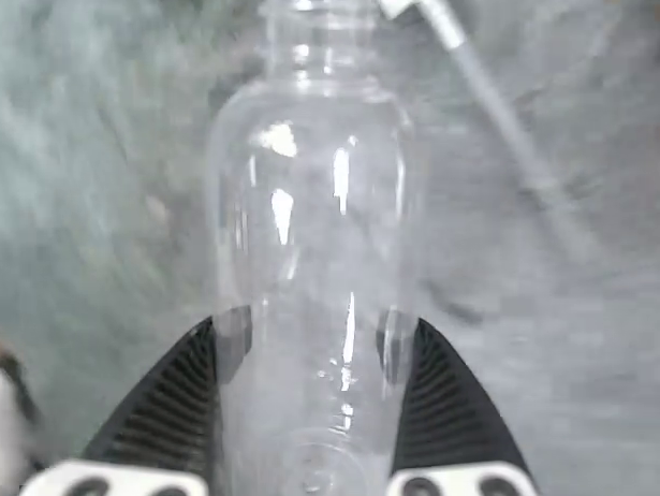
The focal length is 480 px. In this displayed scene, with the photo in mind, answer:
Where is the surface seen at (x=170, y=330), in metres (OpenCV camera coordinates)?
(-0.063, 0.032, 0.191)

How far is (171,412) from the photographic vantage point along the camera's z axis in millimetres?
93

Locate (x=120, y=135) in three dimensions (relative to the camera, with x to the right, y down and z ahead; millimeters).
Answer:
(-69, -37, 160)

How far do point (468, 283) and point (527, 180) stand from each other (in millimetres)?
42

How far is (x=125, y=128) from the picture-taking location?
159mm

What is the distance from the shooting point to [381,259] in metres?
0.158

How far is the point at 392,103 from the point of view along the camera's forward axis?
153 millimetres

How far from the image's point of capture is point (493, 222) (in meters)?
0.168

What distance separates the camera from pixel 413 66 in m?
0.149

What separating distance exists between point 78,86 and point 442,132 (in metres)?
0.117

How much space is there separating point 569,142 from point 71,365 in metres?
0.205

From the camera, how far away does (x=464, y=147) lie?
0.515 ft

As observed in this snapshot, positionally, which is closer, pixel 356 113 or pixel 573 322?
pixel 356 113

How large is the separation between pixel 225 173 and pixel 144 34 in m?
0.047

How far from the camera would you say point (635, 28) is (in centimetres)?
14.4

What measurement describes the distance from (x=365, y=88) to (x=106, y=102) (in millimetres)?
83

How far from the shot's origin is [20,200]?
0.172 metres

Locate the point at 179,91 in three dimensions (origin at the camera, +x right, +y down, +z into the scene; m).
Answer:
(-0.047, -0.049, 0.154)

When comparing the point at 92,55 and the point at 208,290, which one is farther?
the point at 208,290

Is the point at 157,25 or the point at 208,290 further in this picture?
the point at 208,290

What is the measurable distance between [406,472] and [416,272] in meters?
0.093
